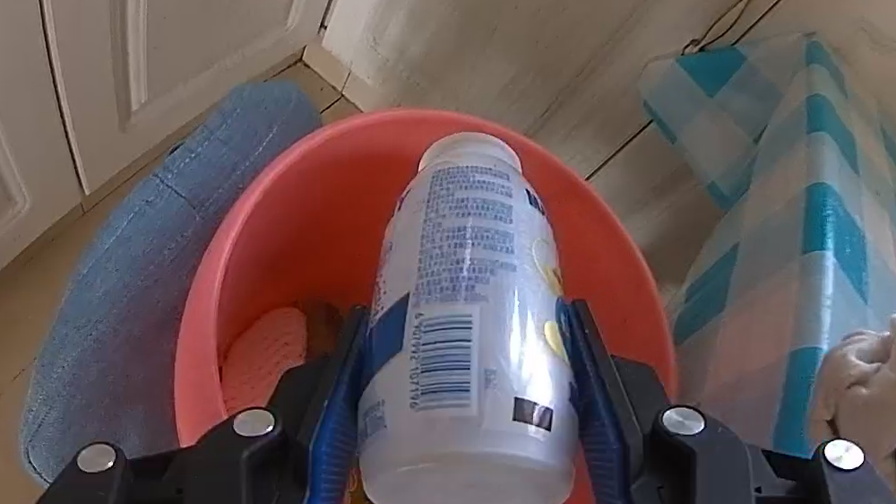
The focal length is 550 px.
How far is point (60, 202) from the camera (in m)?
0.473
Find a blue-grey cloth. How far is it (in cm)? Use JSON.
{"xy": [101, 379], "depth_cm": 16.9}
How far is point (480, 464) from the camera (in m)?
0.079
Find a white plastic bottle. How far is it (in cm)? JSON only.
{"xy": [465, 408], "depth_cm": 8.1}
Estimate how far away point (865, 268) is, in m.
0.226
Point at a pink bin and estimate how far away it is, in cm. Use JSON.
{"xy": [325, 258], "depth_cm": 33.1}
